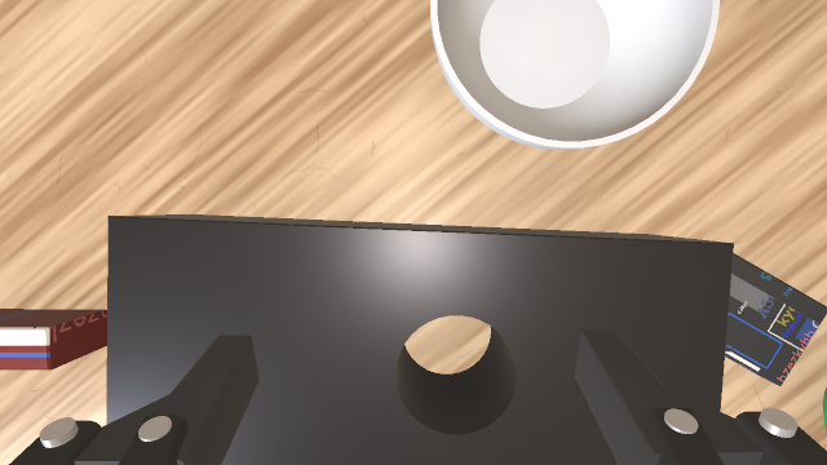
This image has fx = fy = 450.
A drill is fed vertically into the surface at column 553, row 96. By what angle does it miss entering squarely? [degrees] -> 0°
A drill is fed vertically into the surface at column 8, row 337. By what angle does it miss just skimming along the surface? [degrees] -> 90°
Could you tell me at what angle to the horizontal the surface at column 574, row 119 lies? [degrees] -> 44°
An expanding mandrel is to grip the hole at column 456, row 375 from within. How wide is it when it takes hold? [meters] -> 0.038 metres
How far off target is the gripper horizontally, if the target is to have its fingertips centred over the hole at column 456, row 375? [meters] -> 0.023 metres
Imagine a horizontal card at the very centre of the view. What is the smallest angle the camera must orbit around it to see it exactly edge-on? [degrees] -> 87°
